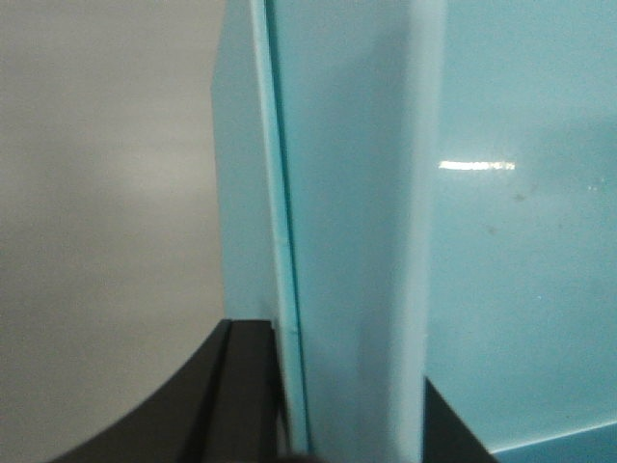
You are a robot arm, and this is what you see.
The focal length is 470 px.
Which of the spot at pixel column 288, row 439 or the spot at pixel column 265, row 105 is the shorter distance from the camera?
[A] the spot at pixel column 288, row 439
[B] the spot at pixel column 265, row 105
A
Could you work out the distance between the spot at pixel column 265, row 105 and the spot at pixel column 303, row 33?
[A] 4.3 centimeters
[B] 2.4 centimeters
B
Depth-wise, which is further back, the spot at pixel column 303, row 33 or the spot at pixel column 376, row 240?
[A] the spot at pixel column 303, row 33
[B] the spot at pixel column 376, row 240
A
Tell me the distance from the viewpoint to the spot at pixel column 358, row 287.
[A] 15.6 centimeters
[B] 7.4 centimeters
B
